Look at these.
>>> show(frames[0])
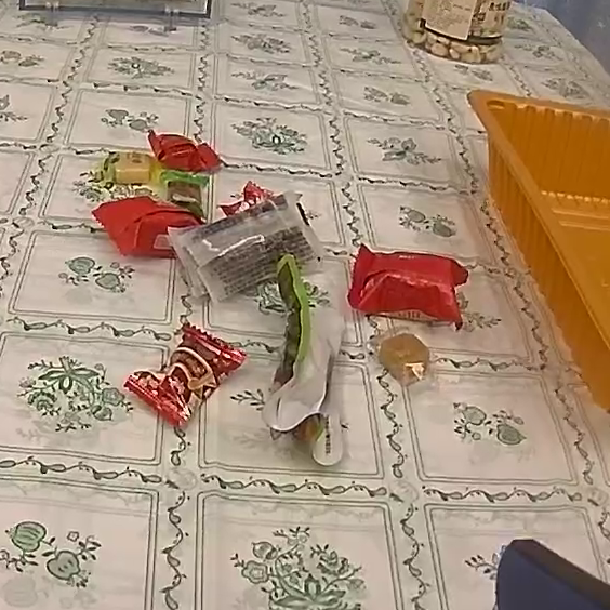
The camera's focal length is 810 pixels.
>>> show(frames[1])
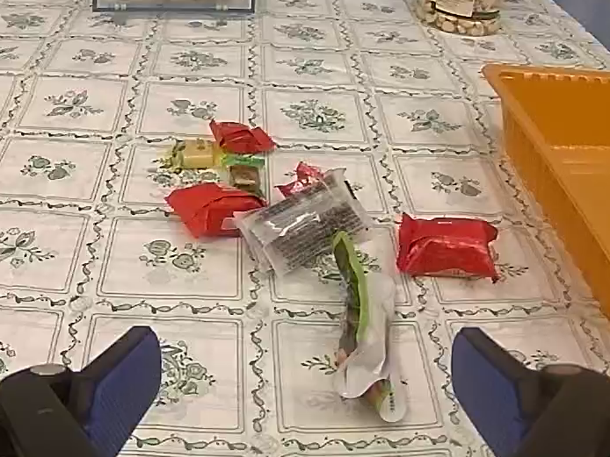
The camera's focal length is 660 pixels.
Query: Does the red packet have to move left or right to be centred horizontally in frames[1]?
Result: Left.
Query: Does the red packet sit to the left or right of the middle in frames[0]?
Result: Left.
